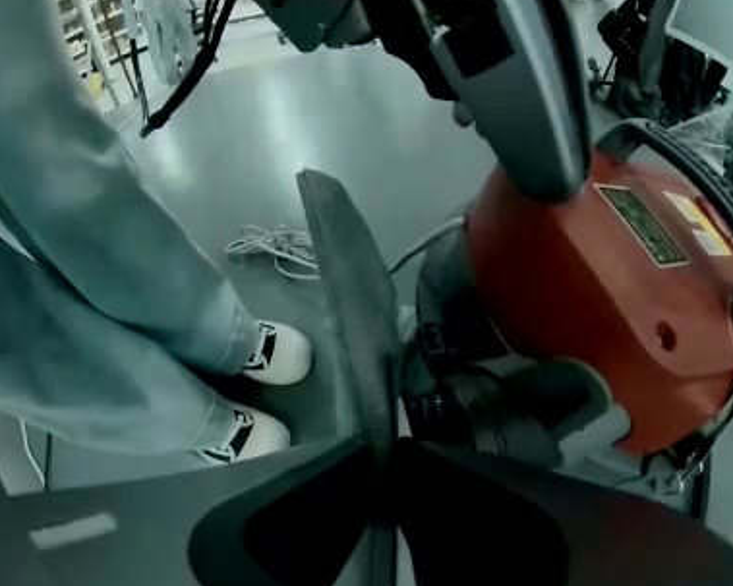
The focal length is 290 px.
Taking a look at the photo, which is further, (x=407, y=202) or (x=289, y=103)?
(x=289, y=103)

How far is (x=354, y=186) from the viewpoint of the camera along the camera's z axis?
0.82m

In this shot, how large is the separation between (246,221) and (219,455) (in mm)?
576

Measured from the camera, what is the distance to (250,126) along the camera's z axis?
1081 millimetres

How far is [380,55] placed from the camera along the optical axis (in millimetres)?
1638

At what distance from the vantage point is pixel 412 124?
1.04 meters

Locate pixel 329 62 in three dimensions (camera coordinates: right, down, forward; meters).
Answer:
(-0.253, -1.432, 1.555)

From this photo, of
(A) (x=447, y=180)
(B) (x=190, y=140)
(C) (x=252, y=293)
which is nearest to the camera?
(C) (x=252, y=293)

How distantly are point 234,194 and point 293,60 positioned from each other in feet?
4.90

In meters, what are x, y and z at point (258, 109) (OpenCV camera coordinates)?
(-0.505, -0.835, 1.183)

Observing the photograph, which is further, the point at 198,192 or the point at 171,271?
the point at 198,192

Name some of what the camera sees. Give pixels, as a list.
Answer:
- red vacuum cleaner (631, 291)

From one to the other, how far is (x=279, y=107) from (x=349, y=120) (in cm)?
37.8

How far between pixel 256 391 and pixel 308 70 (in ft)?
5.84

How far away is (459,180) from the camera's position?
83.6 centimetres

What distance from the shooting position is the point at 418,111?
1.11 metres

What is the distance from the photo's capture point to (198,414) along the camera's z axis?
0.37 meters

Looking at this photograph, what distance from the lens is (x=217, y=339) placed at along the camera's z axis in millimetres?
435
